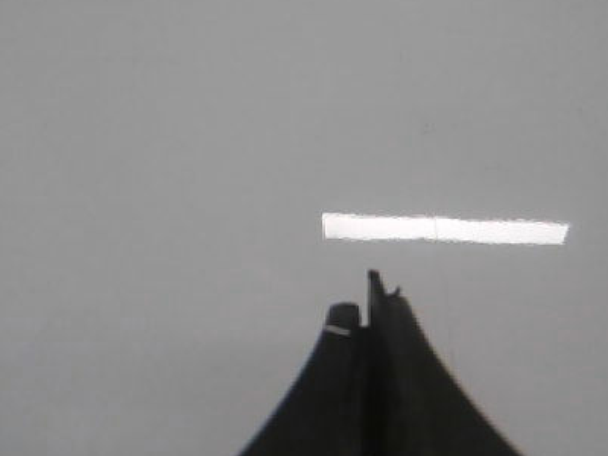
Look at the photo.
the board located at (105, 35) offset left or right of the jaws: left 13.7 cm
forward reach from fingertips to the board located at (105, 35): 28.8 cm
